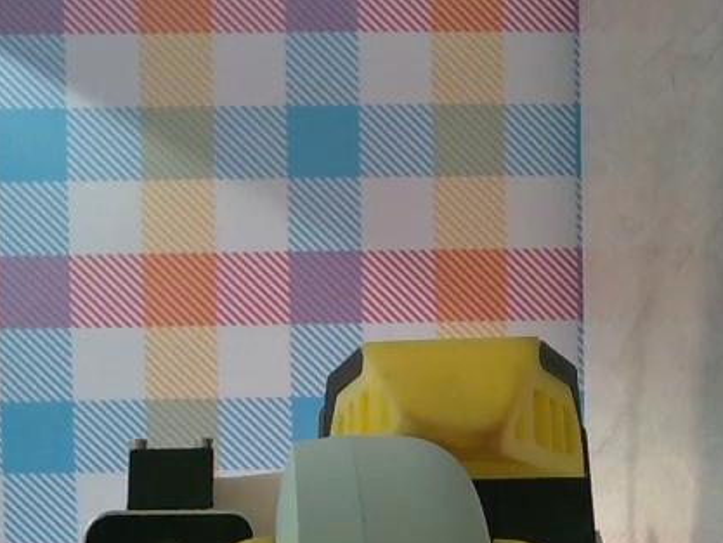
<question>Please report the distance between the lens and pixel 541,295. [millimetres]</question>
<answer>826 mm</answer>
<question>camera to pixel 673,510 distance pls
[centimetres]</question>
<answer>53.6 cm</answer>
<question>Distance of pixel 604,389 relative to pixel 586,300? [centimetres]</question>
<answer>10.7 cm</answer>
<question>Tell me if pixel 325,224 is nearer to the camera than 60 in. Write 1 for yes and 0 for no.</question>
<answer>1</answer>
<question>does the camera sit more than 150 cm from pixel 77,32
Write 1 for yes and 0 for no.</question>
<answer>0</answer>
